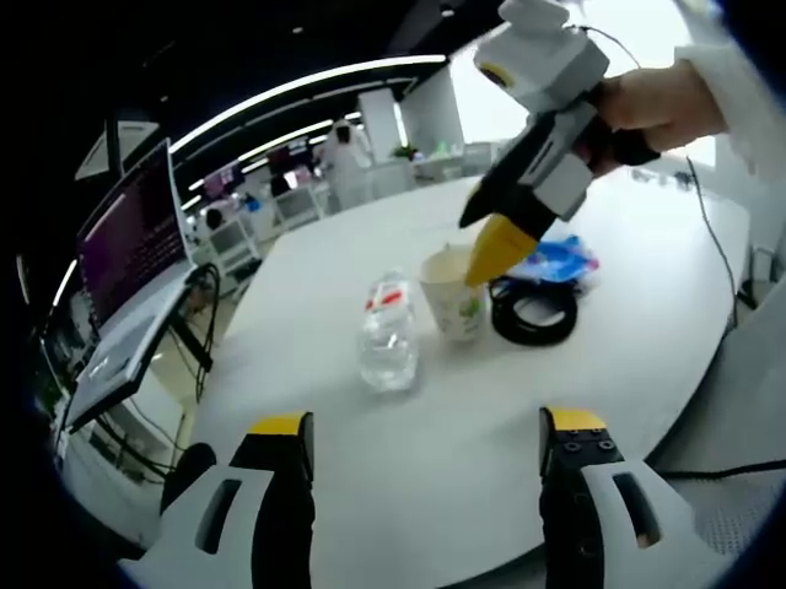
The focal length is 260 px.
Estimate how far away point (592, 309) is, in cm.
26.3
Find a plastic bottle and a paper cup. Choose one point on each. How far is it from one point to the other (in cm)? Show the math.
Plastic bottle: pixel (388, 338), depth ≈ 24.4 cm
Paper cup: pixel (457, 306), depth ≈ 23.8 cm
Offset in the image plane ≈ 7.1 cm
Depth offset = 24.4 - 23.8 = 0.6 cm
Distance = √(offset in the image plane² + depth offset²) = √(7.1² + 0.6²) = 7.1 cm
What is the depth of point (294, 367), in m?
0.292
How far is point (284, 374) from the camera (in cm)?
28.4
